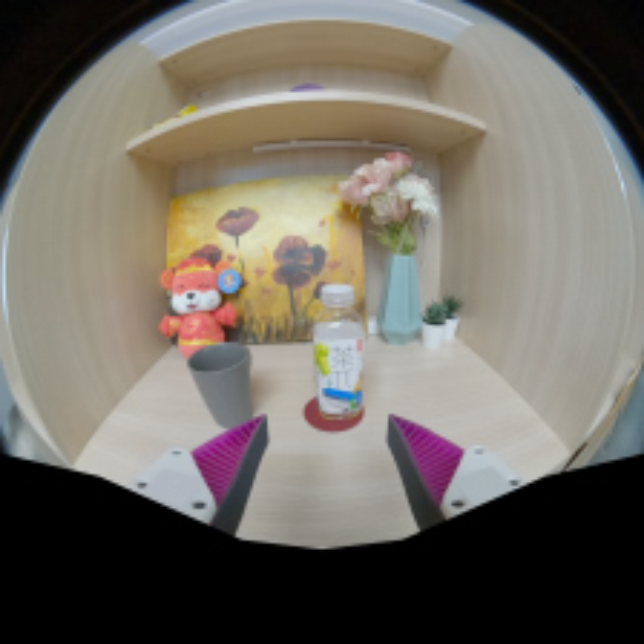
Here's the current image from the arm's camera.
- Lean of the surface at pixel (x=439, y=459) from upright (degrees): 71°
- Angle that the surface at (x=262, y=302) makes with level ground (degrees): 79°
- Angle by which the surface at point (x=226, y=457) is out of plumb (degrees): 69°
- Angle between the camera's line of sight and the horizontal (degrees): 20°
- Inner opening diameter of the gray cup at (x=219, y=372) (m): 0.083 metres
